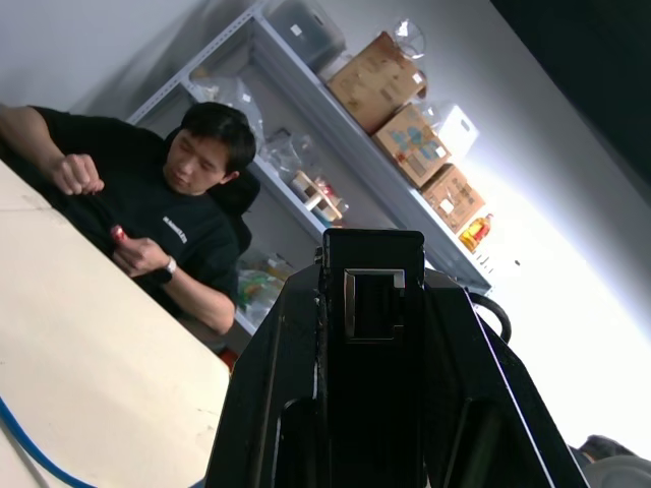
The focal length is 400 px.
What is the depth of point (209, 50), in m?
1.384
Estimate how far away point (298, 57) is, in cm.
144.8
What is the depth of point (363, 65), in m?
1.488
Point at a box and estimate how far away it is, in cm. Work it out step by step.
Pixel: (408, 139)
Edge pixels: (392, 120), (437, 170)
Size in pixels = √((437 - 392)² + (170 - 120)²) = 67 px
True size ≈ 26.6 cm
Depth = focal length · true size / size in pixels = 400 · 26.6 / 67 = 158.8 cm
